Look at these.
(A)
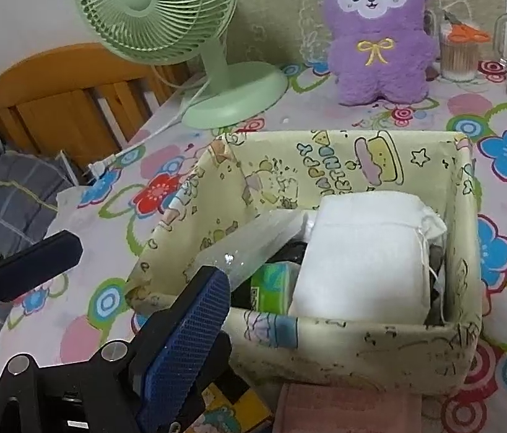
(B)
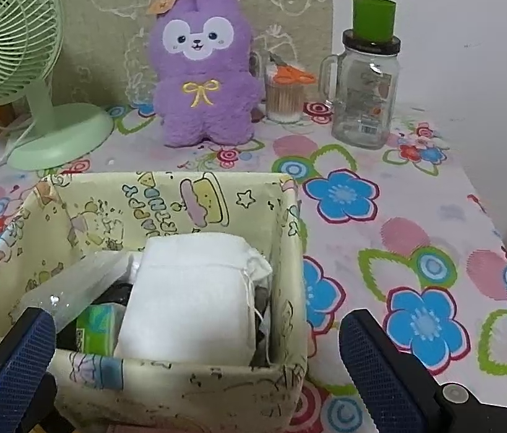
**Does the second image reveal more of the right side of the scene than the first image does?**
yes

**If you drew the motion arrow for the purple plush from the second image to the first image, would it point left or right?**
right

